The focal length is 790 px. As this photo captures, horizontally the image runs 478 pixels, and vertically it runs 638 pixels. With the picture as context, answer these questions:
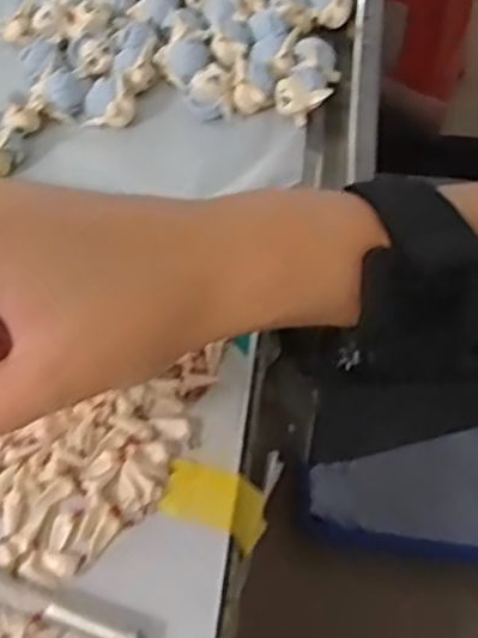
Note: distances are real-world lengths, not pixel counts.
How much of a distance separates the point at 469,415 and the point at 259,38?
0.767 ft

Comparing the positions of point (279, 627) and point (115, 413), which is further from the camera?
point (279, 627)

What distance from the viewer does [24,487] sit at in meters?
0.293

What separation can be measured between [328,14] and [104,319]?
11.45 inches

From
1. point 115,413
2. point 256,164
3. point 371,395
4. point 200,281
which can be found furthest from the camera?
point 256,164

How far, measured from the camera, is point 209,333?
232 millimetres

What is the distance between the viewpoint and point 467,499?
1.076 m

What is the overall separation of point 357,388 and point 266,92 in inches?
7.23

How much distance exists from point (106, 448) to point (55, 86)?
0.192 m

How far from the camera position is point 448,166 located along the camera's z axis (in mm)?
1258

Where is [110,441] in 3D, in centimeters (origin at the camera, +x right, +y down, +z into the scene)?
(-4.9, 4.4, 30.5)

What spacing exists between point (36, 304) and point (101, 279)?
0.064ft

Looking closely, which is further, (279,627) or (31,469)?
(279,627)

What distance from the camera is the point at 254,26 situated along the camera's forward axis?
42.5cm

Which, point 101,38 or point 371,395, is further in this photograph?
point 101,38

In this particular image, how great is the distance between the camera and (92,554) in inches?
11.20

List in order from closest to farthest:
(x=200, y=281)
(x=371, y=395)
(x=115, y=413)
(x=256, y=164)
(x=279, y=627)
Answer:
(x=200, y=281), (x=371, y=395), (x=115, y=413), (x=256, y=164), (x=279, y=627)

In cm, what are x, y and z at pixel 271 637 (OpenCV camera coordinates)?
(2.9, 34.7, 99.9)

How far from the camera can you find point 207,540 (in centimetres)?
29.2

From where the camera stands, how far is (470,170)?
1262 mm

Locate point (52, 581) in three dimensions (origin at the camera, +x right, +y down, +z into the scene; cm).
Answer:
(-6.3, 8.4, 27.7)

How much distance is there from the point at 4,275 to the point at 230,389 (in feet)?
0.423

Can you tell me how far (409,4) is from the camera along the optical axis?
141.2 cm
